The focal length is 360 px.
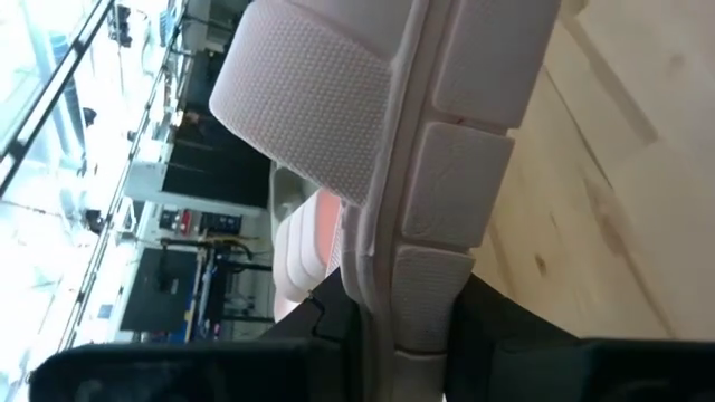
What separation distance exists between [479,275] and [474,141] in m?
0.37

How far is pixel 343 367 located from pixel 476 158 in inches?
1.81

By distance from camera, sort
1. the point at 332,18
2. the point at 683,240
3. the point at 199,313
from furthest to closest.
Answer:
1. the point at 199,313
2. the point at 683,240
3. the point at 332,18

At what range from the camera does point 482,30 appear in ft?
0.21

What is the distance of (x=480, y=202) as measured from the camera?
0.07 m

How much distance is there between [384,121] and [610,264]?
29.7cm

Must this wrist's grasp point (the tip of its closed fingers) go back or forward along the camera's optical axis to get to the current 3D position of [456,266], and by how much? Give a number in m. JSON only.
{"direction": "back", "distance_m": 0.035}

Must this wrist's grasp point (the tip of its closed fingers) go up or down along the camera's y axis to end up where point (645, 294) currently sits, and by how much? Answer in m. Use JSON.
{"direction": "down", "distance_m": 0.046}

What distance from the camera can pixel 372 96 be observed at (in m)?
0.07

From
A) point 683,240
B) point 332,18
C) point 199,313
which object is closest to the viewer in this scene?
point 332,18

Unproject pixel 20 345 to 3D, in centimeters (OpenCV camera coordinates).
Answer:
(-316.0, 131.2, 333.0)

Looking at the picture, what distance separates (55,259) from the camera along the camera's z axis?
3573mm

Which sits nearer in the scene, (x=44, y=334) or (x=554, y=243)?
(x=554, y=243)

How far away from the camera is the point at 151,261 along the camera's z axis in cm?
303.2

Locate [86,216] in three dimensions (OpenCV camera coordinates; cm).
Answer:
(-291.9, 12.3, 380.8)

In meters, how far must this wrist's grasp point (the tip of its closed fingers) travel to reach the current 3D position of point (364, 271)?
0.04

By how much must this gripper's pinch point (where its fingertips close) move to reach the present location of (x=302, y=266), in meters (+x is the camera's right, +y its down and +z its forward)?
(-0.064, 0.037, 0.221)

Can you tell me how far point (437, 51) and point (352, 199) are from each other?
3.1cm

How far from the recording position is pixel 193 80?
454.7 centimetres

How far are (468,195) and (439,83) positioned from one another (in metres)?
0.02

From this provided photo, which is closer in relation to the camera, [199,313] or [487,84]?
[487,84]

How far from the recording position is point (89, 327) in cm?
355.0

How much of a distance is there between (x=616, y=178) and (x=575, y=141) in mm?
55

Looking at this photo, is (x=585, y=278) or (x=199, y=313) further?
(x=199, y=313)

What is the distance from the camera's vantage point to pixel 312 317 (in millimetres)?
66

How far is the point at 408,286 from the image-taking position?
0.07 metres

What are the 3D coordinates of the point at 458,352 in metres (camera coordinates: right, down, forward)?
(0.021, 0.032, 0.077)
